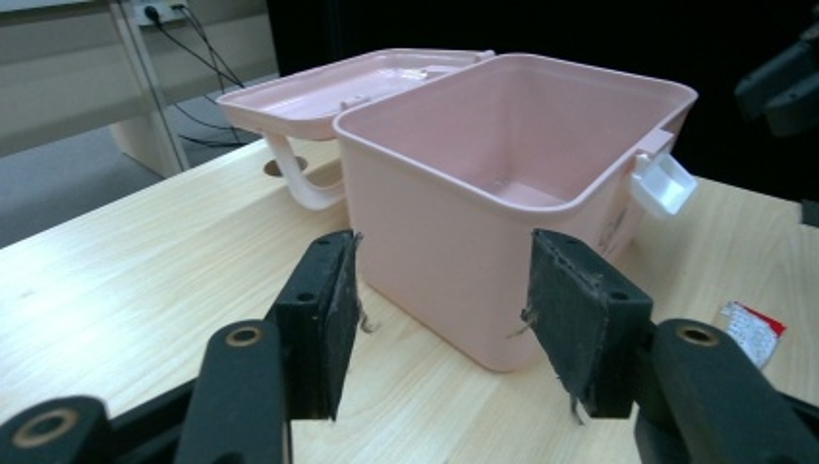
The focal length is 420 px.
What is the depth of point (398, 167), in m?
0.22
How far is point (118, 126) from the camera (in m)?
1.77
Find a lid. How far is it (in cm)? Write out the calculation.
Location: (313, 103)
Endpoints: (240, 127), (492, 55)
Size in pixels = √((492 - 240)² + (127 - 55)²) = 262 px
True size ≈ 22.4 cm
Distance from the camera = focal length × true size / size in pixels = 420 × 22.4 / 262 = 35.9 cm
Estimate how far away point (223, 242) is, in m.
0.37
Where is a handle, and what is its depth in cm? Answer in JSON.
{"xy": [317, 198], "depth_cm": 34.2}
